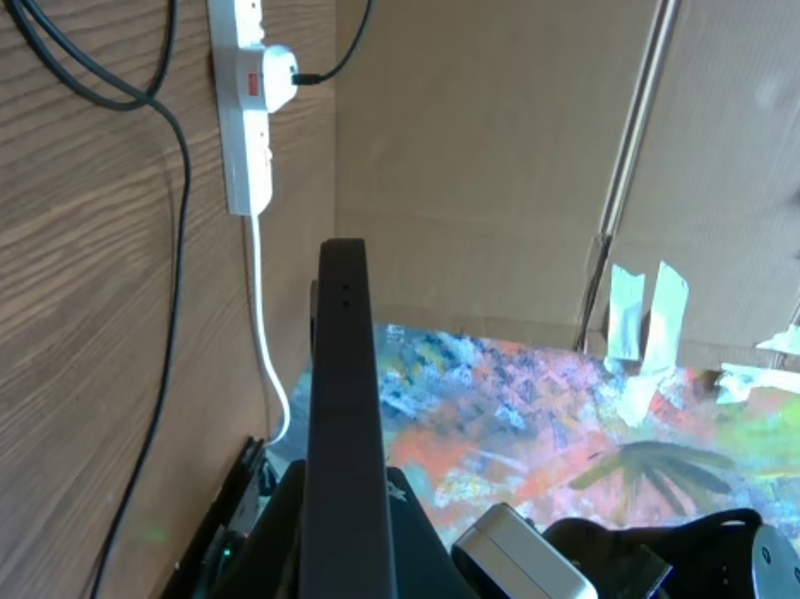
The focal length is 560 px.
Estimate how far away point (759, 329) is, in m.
0.86
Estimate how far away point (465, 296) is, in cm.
94.6
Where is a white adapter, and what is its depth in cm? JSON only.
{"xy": [256, 67], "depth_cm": 44.1}
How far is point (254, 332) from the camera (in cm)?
63.0
